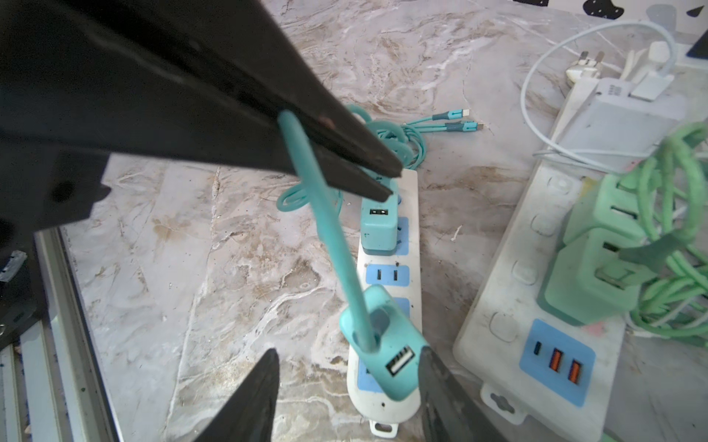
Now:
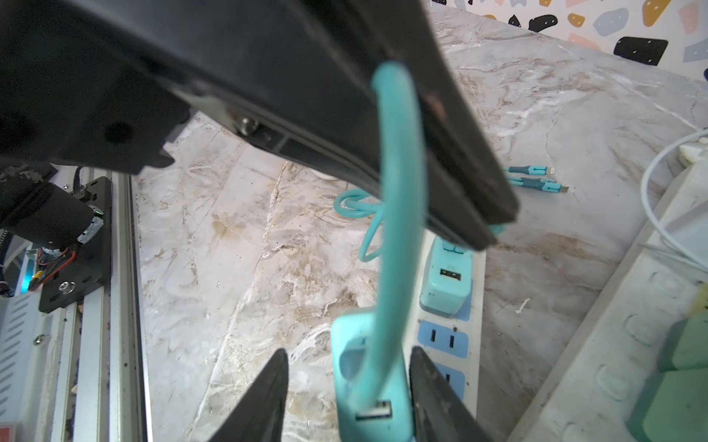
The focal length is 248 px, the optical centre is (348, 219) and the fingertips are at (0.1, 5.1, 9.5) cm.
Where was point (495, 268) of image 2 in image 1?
[430, 207]
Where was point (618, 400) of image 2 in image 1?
[530, 284]
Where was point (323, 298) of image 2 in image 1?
[279, 271]
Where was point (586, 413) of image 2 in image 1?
[507, 301]
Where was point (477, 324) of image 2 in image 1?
[416, 255]
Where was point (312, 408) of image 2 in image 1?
[282, 371]
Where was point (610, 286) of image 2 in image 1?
[521, 198]
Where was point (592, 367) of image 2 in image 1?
[509, 264]
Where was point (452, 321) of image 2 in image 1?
[393, 258]
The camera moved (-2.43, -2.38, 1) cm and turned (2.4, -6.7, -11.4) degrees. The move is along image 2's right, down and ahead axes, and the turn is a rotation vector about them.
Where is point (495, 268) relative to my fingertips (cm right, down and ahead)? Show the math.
Same point in image 1: (430, 207)
Lens distortion: small
Corrected for the turn = (430, 207) rotated by (-2.4, 6.7, 11.4) degrees = (463, 237)
Disparity in x = 463 - 495 = -32 px
Pixels from centre = 463 - 348 = 115 px
Depth = (focal length × move right - pixels from centre × move ahead) / disparity = (248 × (-2.43) - 115 × 1) / (-32) = (-602.64 - 115) / (-32) = -717.64 / (-32) = 22.4 cm
Right of the camera ≈ 13.2 cm
Down from the camera ≈ 4.1 cm
From the fingertips = (right, down, depth) - fingertips = (13.2, 4.1, 22.4) - (0.1, 5.1, 9.5) = (13.1, -1.0, 12.9) cm
Between the fingers? no
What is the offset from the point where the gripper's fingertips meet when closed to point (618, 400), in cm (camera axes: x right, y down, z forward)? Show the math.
Same point in image 1: (530, 284)
Lens distortion: small
Corrected for the turn = (530, 284) rotated by (-2.4, 6.7, 11.4) degrees = (562, 344)
Disparity in x = 562 - 618 = -56 px
Pixels from centre = 562 - 348 = 214 px
Depth = (focal length × move right - pixels from centre × move ahead) / disparity = (248 × (-2.43) - 214 × 1) / (-56) = (-602.64 - 214) / (-56) = -816.64 / (-56) = 14.6 cm
Right of the camera ≈ 16.0 cm
Down from the camera ≈ 10.0 cm
From the fingertips = (right, down, depth) - fingertips = (16.0, 10.0, 14.6) - (0.1, 5.1, 9.5) = (15.9, 4.9, 5.1) cm
Between the fingers? no
